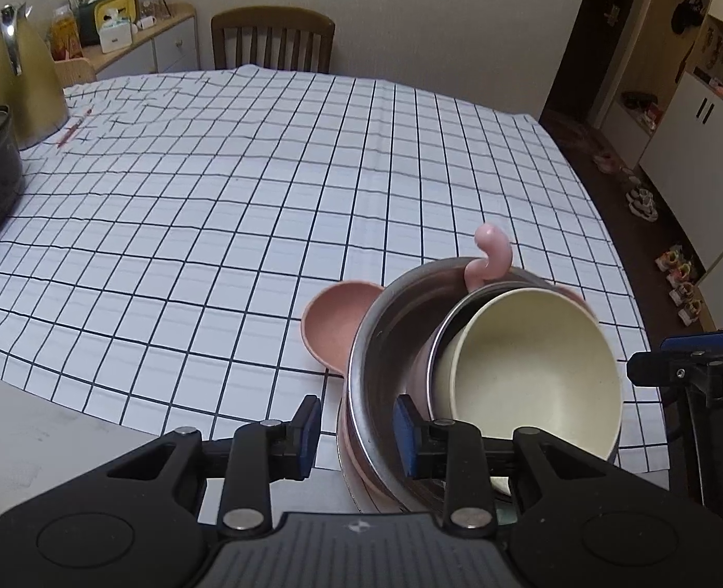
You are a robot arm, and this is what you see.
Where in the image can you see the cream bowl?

(534, 371)

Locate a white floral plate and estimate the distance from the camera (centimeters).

No white floral plate visible.

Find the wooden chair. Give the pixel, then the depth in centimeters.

(272, 41), 112.5 centimetres

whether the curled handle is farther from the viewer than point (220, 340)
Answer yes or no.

No.

